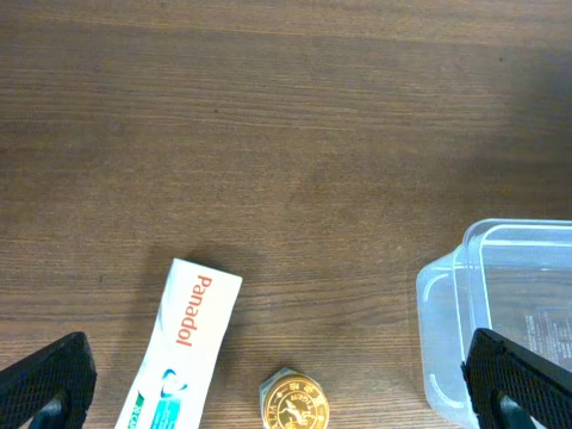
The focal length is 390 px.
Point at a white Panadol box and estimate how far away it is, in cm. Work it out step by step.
Position in the image: (169, 387)
Endpoints: (149, 344), (215, 363)
Apparent span = sqrt((215 - 149)^2 + (363 - 344)^2) = 69 px
True span ≈ 4.5 cm
Depth = focal length * true span / apparent span = 390 * 4.5 / 69 = 25.4 cm
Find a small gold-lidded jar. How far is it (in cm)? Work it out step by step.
Position in the image: (294, 400)
Endpoints: (261, 398), (325, 398)
Apparent span = 325 - 261 = 64 px
True span ≈ 3.9 cm
Depth = focal length * true span / apparent span = 390 * 3.9 / 64 = 23.8 cm
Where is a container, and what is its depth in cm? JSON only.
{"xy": [553, 281], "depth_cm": 32.4}
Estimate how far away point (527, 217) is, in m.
0.343
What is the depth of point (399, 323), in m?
0.301
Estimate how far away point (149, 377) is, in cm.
24.4
